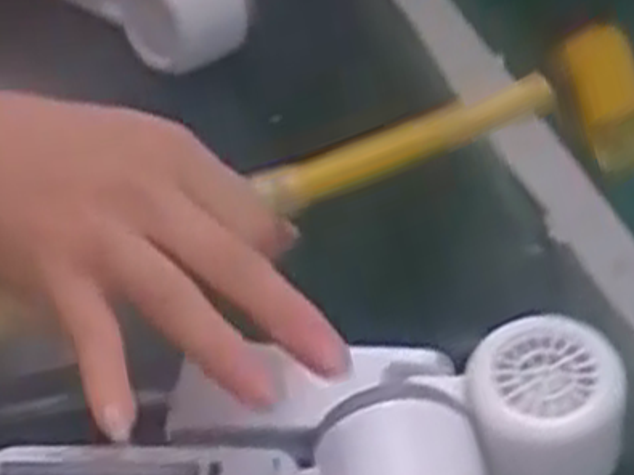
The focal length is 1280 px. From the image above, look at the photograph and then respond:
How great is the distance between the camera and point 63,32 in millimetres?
758

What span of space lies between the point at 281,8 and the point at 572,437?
0.386m

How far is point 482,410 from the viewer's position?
17.22 inches

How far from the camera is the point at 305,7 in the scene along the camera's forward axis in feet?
2.472

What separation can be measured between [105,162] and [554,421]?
0.172 meters

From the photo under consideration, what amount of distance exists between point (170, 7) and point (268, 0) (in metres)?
0.086

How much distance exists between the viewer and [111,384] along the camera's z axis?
1.240 ft

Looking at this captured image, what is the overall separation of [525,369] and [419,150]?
85mm

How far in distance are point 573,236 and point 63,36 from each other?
33.5cm

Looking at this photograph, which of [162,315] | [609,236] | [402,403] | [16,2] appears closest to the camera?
[162,315]

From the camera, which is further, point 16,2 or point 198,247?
point 16,2

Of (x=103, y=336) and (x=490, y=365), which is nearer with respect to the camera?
(x=103, y=336)

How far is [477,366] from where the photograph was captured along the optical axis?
0.454m

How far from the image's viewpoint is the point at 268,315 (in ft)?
1.317

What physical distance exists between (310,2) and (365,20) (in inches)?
1.47

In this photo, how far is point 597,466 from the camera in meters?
0.443

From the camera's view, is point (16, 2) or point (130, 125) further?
point (16, 2)

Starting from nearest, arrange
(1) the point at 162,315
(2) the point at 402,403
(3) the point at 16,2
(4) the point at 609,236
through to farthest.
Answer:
(1) the point at 162,315 < (2) the point at 402,403 < (4) the point at 609,236 < (3) the point at 16,2

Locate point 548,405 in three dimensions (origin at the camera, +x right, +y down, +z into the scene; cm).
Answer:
(8.0, 5.8, 43.5)

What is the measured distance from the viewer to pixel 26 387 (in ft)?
1.574

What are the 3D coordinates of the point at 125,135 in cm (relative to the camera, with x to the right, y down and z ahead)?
(-6.0, -3.2, 41.6)

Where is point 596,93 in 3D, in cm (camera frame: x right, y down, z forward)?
(9.4, -4.9, 42.8)

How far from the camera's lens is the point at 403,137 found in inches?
16.90
